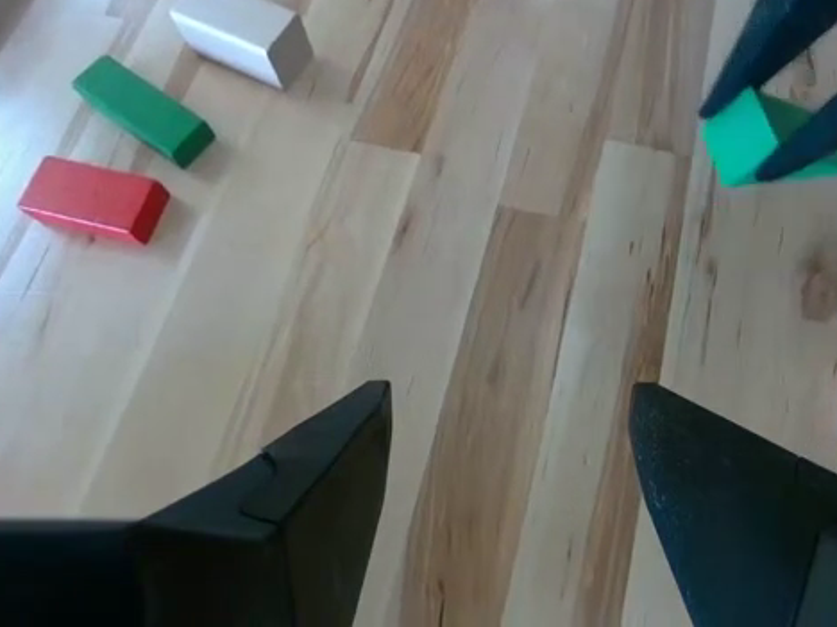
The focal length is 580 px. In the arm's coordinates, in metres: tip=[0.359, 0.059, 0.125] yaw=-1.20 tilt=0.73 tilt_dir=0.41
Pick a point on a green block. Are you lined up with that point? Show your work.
Green block: at (124, 97)
Going straight down, the gripper lands at: (506, 482)
Error right in the picture ≈ -0.192 m
Error up in the picture ≈ 0.188 m
Picture right, in the arm's axes = (cos(yaw), sin(yaw)) = (cos(-1.20), sin(-1.20)) = (0.362, -0.932)
Picture up, in the arm's axes = (-sin(yaw), cos(yaw)) = (0.932, 0.362)
Move = error right × picture right + error up × picture up = -0.192 × (0.362, -0.932) + 0.188 × (0.932, 0.362) = (0.106, 0.247) m
Target = tip + move = (0.359, 0.059) + (0.106, 0.247) = (0.465, 0.306) m
Length of the move = √(0.106² + 0.247²) = 0.269 m
Lined up (within 0.02 m)? 0.269 ≥ 0.02, so no
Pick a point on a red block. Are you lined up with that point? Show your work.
Red block: at (92, 199)
Going straight down, the gripper lands at: (506, 482)
Error right in the picture ≈ -0.196 m
Error up in the picture ≈ 0.129 m
Picture right, in the arm's axes = (cos(yaw), sin(yaw)) = (cos(-1.20), sin(-1.20)) = (0.362, -0.932)
Picture up, in the arm's axes = (-sin(yaw), cos(yaw)) = (0.932, 0.362)
Move = error right × picture right + error up × picture up = -0.196 × (0.362, -0.932) + 0.129 × (0.932, 0.362) = (0.049, 0.229) m
Target = tip + move = (0.359, 0.059) + (0.049, 0.229) = (0.408, 0.288) m
Length of the move = √(0.049² + 0.229²) = 0.234 m
Lined up (within 0.02 m)? 0.234 ≥ 0.02, so no
